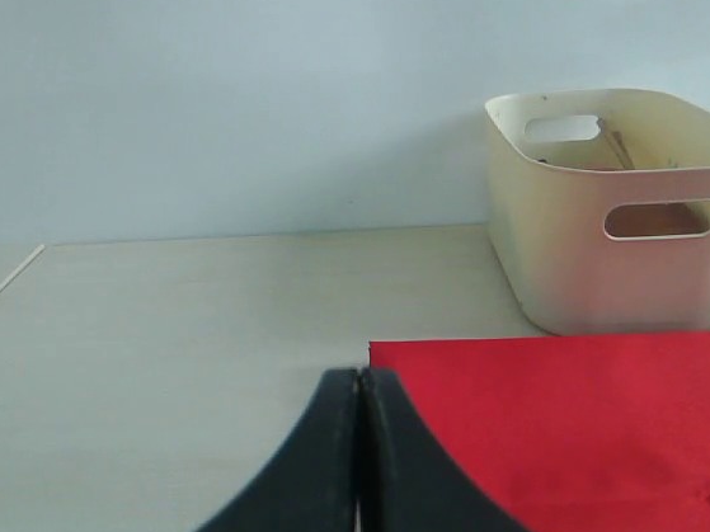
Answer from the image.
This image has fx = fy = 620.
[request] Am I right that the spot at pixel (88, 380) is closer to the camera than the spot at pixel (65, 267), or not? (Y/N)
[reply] Y
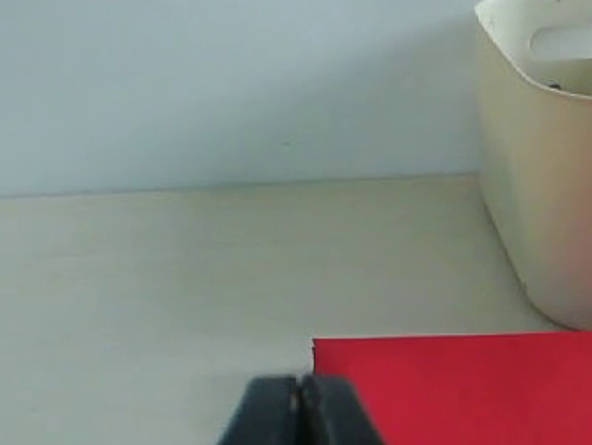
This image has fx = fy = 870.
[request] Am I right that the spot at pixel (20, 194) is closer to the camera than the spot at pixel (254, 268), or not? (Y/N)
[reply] N
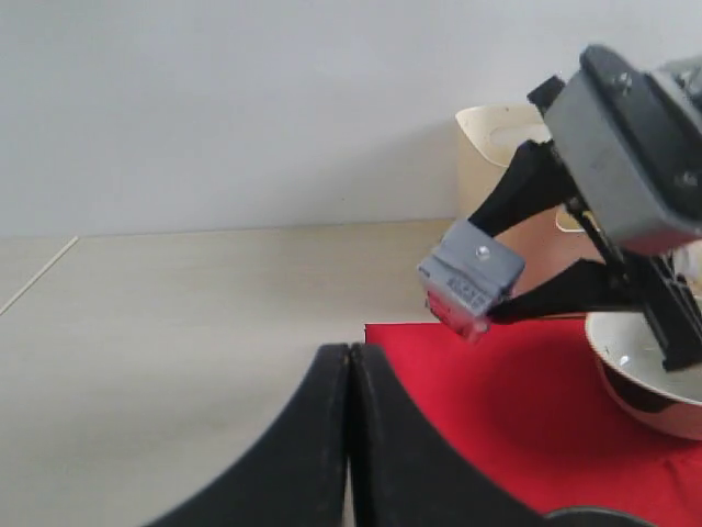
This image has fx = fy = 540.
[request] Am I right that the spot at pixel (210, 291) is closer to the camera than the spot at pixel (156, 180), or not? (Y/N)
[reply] Y
